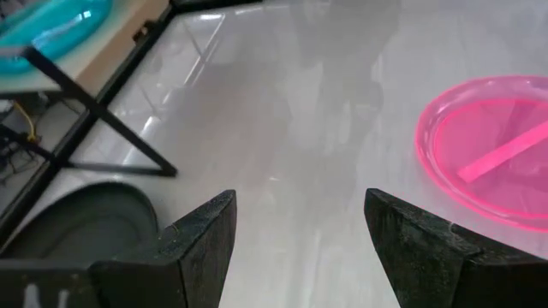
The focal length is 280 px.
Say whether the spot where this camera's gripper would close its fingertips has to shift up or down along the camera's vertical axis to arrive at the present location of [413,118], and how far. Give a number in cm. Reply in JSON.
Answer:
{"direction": "up", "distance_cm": 5.9}

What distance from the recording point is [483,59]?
1.008 feet

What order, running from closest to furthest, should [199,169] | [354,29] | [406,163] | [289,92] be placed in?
[406,163]
[199,169]
[289,92]
[354,29]

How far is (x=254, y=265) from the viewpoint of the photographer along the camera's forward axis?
0.241 m

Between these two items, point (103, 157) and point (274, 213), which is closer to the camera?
point (274, 213)

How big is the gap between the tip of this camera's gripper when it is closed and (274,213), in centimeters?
16.0

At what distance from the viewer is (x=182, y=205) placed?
11.75 inches

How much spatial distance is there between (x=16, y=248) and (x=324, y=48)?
44.2 centimetres

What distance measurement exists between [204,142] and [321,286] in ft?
0.713

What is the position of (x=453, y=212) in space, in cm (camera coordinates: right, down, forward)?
(14.3, 4.5, 22.3)

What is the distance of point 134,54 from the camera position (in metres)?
0.512

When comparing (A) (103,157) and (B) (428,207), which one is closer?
(B) (428,207)

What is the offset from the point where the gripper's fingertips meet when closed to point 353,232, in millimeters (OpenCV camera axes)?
(55, 45, 125)

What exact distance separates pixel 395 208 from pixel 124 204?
0.304 meters

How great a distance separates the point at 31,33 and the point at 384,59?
0.393m

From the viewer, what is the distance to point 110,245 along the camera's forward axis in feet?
0.946

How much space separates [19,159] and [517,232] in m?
0.604

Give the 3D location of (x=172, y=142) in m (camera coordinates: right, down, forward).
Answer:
(-0.136, -0.019, 0.363)

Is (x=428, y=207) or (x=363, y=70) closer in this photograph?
(x=428, y=207)

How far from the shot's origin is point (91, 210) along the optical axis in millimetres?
317

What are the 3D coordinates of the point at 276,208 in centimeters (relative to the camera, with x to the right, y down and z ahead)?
(0.1, 5.0, 26.7)

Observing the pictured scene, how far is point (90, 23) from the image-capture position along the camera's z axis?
0.820 feet

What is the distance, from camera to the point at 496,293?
49 mm

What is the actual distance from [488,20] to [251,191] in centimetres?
36.1

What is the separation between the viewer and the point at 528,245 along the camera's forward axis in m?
0.196

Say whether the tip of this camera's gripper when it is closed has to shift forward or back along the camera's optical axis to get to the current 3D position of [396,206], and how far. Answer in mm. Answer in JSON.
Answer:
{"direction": "back", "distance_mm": 26}

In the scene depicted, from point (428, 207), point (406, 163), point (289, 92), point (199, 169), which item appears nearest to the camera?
point (428, 207)
